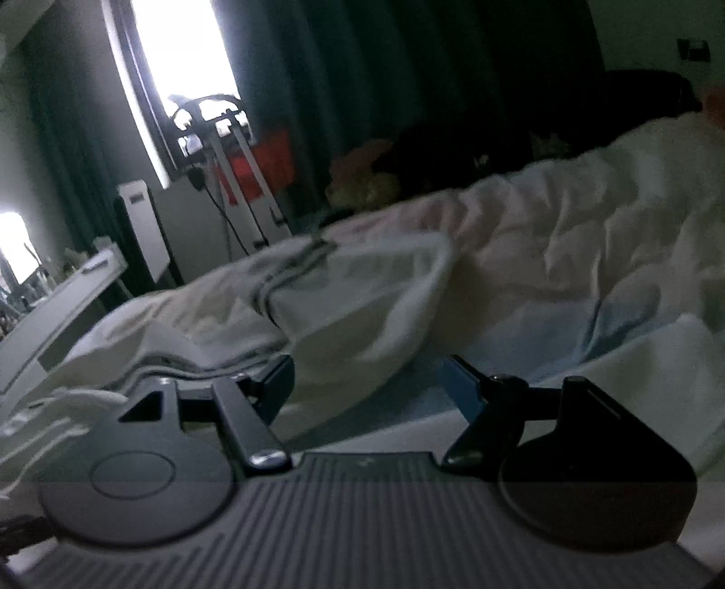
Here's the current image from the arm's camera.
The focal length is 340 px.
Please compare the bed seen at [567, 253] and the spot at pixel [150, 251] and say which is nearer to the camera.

bed seen at [567, 253]

